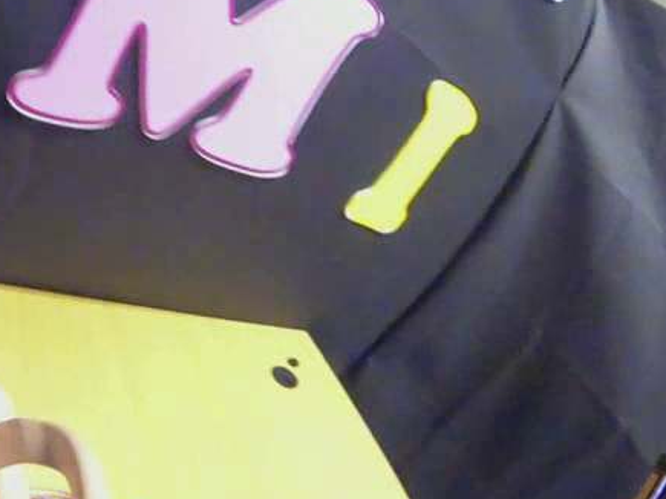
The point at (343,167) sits 662 mm from the camera.
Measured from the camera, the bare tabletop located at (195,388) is 651 mm away.
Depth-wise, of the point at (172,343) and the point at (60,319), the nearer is the point at (60,319).
